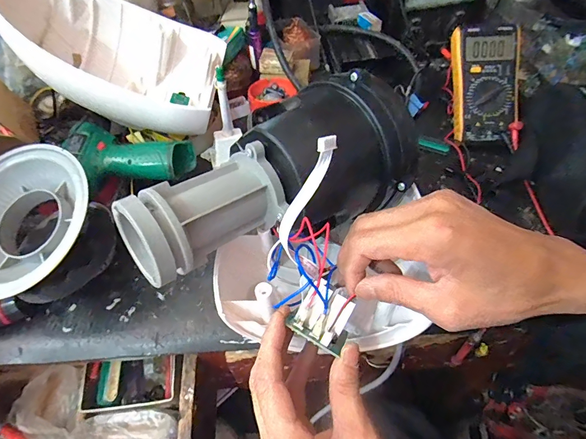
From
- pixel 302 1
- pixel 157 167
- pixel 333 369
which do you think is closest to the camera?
pixel 333 369

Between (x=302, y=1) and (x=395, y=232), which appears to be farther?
(x=302, y=1)

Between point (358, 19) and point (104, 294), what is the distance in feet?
2.006

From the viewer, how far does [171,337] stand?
14.43 inches

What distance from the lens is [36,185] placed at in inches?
15.11

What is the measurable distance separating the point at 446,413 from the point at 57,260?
90.4 centimetres

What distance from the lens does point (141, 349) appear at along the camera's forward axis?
1.186 ft

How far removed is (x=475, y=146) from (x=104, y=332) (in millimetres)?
526

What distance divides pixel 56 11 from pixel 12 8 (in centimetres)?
5.5

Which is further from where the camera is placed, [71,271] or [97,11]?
[97,11]

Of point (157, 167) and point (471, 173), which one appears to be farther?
point (471, 173)

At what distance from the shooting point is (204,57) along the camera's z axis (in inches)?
21.10

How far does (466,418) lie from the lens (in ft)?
2.810

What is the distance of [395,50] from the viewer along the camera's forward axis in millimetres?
609

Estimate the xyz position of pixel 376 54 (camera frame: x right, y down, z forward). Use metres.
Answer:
(0.144, -0.285, 0.619)

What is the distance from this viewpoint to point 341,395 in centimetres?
24.9

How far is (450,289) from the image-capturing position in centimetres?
22.8

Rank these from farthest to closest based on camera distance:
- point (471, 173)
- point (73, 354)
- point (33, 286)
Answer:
point (471, 173), point (73, 354), point (33, 286)

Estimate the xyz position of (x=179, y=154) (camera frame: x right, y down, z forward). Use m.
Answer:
(-0.141, -0.080, 0.446)

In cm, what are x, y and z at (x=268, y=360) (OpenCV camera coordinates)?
(-1.7, 9.5, 24.1)

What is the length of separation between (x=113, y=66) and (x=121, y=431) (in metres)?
0.476

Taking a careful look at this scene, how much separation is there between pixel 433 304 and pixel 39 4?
1.827 ft

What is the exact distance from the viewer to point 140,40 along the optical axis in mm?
512
